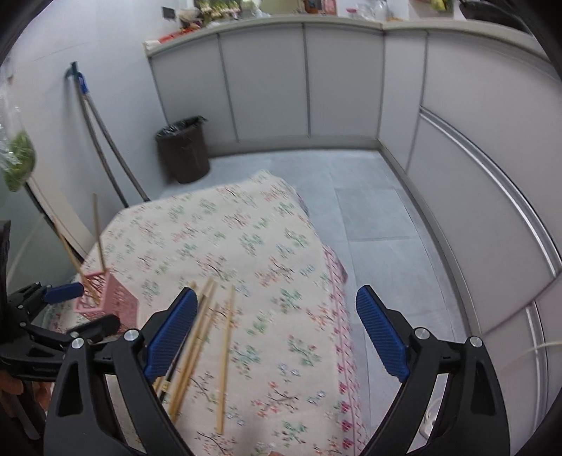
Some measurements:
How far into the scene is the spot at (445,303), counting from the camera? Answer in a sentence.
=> Measured from the camera, the spot at (445,303) is 0.505 m away.
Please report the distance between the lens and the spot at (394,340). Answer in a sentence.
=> The depth at the spot at (394,340) is 0.068 m.
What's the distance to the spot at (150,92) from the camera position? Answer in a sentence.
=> The distance between the lens and the spot at (150,92) is 0.820 m.
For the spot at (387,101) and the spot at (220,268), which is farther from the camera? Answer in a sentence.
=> Seen from the camera, of the spot at (387,101) and the spot at (220,268) the further one is the spot at (387,101).
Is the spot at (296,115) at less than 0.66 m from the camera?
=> No
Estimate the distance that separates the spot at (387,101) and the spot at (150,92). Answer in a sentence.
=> As the crow flies, the spot at (387,101) to the spot at (150,92) is 1.232 m.
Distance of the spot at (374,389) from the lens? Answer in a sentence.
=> The estimated depth of the spot at (374,389) from the camera is 0.398 m.
